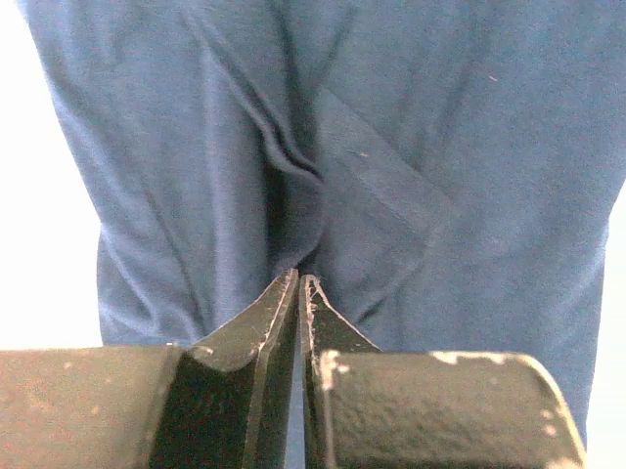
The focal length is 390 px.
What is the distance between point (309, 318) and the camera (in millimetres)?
96

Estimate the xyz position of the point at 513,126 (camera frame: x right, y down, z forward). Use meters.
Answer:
(0.084, -0.047, 0.158)

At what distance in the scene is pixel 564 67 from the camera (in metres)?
0.152

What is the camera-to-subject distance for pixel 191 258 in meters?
0.165

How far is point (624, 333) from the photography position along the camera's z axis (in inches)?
6.50

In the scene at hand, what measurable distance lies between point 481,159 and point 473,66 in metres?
0.038

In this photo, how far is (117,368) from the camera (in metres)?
0.033

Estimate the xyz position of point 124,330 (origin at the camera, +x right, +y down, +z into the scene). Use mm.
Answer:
(-87, 43, 179)

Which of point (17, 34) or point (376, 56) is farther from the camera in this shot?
point (17, 34)

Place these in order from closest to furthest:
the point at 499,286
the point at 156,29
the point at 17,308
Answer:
the point at 156,29 → the point at 499,286 → the point at 17,308

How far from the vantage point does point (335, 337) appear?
85 mm

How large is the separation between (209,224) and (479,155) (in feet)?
0.387

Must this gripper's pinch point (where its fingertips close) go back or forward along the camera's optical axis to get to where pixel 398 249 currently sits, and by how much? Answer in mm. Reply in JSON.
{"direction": "forward", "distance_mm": 22}

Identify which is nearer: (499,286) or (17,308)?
(499,286)

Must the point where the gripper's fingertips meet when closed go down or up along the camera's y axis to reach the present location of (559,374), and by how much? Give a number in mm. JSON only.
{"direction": "down", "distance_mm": 44}

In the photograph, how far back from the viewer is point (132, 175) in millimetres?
162

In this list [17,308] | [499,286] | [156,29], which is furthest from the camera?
[17,308]

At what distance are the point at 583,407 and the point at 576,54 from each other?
151 millimetres

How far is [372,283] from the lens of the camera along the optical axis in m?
0.175

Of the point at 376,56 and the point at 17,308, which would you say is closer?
the point at 376,56

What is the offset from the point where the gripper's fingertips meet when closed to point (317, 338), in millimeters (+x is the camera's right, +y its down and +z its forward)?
(6, 5, -65)

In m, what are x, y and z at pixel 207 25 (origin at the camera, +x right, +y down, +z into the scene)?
(-0.036, -0.074, 0.133)

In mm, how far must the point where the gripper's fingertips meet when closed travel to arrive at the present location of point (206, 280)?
42

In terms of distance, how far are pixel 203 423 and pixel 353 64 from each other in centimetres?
15.4

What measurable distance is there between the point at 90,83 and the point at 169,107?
0.117 feet

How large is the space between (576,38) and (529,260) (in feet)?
0.297

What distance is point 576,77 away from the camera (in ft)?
0.497
